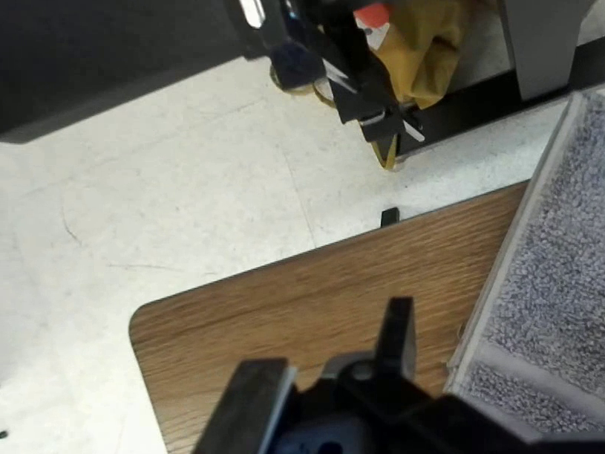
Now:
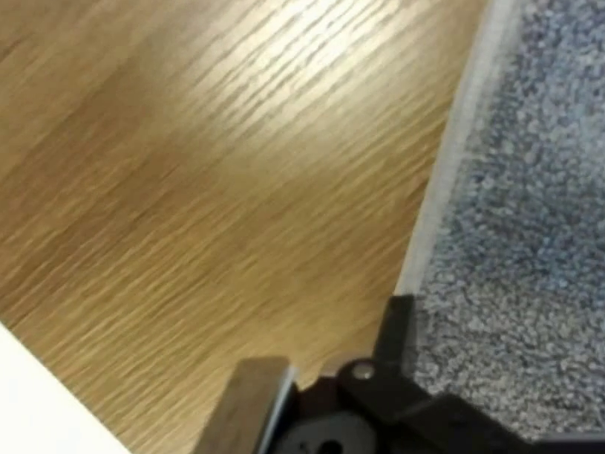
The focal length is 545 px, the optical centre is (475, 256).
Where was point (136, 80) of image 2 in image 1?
hidden
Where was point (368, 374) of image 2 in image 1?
on the gripper
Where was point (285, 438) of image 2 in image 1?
on the gripper
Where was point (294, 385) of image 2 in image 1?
on the gripper
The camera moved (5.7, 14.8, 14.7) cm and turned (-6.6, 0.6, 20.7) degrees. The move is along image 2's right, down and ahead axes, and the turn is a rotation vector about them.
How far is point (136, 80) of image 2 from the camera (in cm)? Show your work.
Same point in image 1: hidden, so can't triangulate
Estimated depth ~ 17.4 cm
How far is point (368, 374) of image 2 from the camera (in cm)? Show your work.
Same point in image 1: it moves with the camera, so can't triangulate
Estimated depth ~ 11.3 cm
